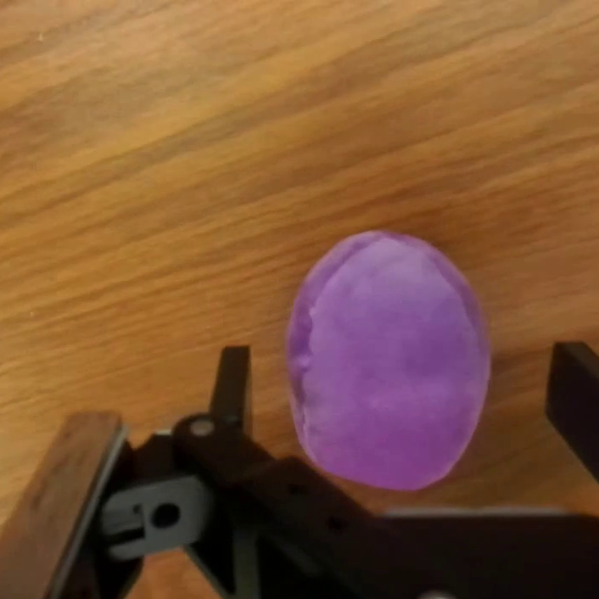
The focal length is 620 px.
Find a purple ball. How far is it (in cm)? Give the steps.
Position in the image: (385, 333)
Edges: (355, 480), (419, 239)
Span in the image = sqrt((419 - 355)^2 + (480 - 239)^2) = 249 px
Physical span: about 6.6 cm
Depth = focal length * physical span / span in the image = 620 * 6.6 / 249 = 16.4 cm
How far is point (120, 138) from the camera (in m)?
0.198
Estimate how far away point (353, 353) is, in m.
0.156
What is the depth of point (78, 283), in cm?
21.5
